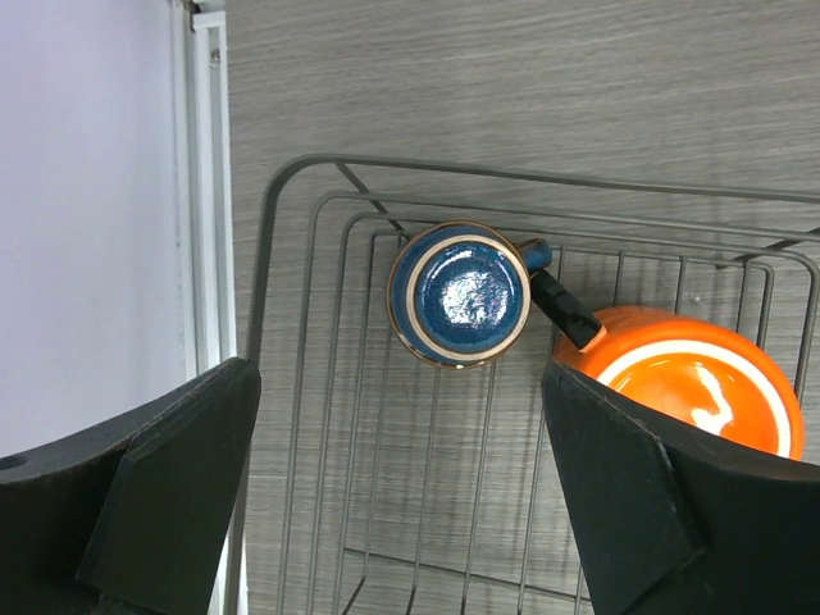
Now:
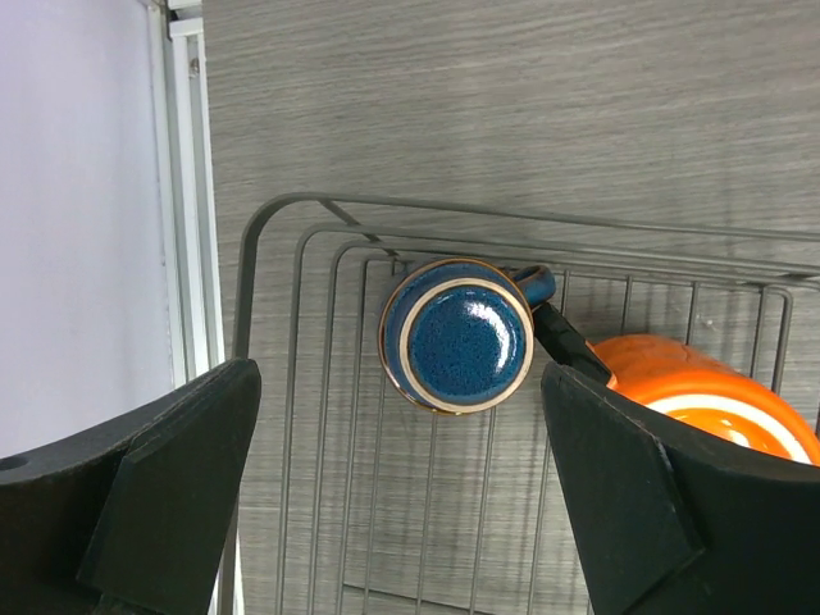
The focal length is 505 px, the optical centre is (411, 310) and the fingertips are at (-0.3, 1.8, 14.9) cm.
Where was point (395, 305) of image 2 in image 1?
[402, 262]
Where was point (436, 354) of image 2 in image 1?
[439, 305]
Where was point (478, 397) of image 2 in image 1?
[478, 348]
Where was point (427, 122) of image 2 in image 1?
[433, 108]
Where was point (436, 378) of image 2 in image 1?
[439, 328]
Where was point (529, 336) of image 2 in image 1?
[526, 290]
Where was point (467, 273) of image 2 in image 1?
[469, 232]
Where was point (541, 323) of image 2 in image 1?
[538, 286]
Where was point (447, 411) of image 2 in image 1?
[449, 361]
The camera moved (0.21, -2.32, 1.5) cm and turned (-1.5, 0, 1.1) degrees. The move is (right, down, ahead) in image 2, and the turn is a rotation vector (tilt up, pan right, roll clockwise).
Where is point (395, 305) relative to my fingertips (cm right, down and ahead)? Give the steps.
Match in image 1: (402, 262)
Lens distortion: small
Without the rotation = (402, 262) rotated by (1.5, 0, -1.1) degrees = (401, 249)
Disparity in y = 249 - 305 = -56 px
Pixels from centre = 249 - 310 = -61 px
Depth = (focal length * move down - pixels from centre * move ahead) / disparity = (505 * (-2.32) - (-61) * 1.5) / (-56) = (-1171.6 - (-91.5)) / (-56) = -1080.1 / (-56) = 19.3 cm
Right of the camera = (x - centre x) * depth / focal length = (395 - 411) * 19.3 / 505 = -0.6 cm
Down from the camera = (y - centre y) * depth / focal length = (305 - 310) * 19.3 / 505 = -0.2 cm
From the fingertips = (right, down, depth) - fingertips = (-0.6, -0.2, 19.3) - (-0.3, 1.8, 14.9) = (-0.3, -2.0, 4.4) cm
Between the fingers? no
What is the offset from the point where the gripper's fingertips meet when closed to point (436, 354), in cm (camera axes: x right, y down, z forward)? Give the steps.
Match in image 1: (439, 305)
Lens distortion: small
Without the rotation = (439, 305) rotated by (1.5, 0, -1.1) degrees = (439, 291)
Disparity in y = 291 - 354 = -63 px
Pixels from centre = 291 - 310 = -19 px
Depth = (focal length * move down - pixels from centre * move ahead) / disparity = (505 * (-2.32) - (-19) * 1.5) / (-63) = (-1171.6 - (-28.5)) / (-63) = -1143.1 / (-63) = 18.1 cm
Right of the camera = (x - centre x) * depth / focal length = (436 - 411) * 18.1 / 505 = 0.9 cm
Down from the camera = (y - centre y) * depth / focal length = (354 - 310) * 18.1 / 505 = 1.6 cm
From the fingertips = (right, down, depth) - fingertips = (0.9, 1.6, 18.1) - (-0.3, 1.8, 14.9) = (1.2, -0.2, 3.2) cm
Between the fingers? no
